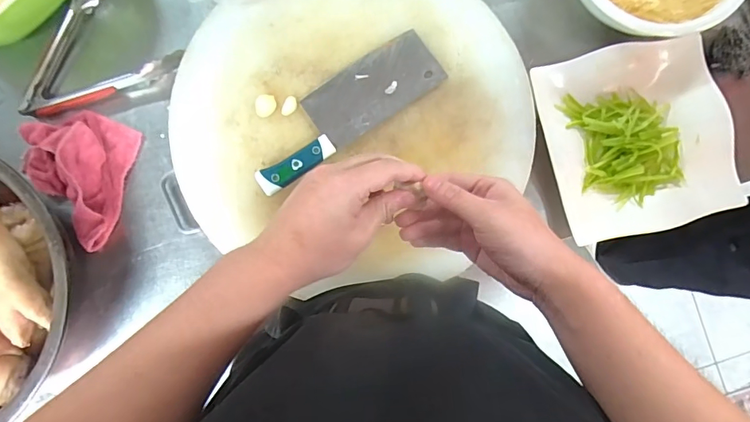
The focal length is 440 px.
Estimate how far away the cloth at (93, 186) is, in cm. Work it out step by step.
Opposite edges: (87, 110), (87, 251)
True size ≈ 17.9 cm
Size in the image = 251 - 110 = 141 px
Distance from the camera = focal length * true size / size in the image = 440 * 17.9 / 141 = 55.9 cm
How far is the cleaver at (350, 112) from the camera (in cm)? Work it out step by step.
Opposite edges: (254, 173), (433, 56)
True size ≈ 26.8 cm
Size in the image = sqrt((433 - 254)^2 + (173 - 56)^2) = 214 px
Distance from the camera = focal length * true size / size in the image = 440 * 26.8 / 214 = 55.1 cm
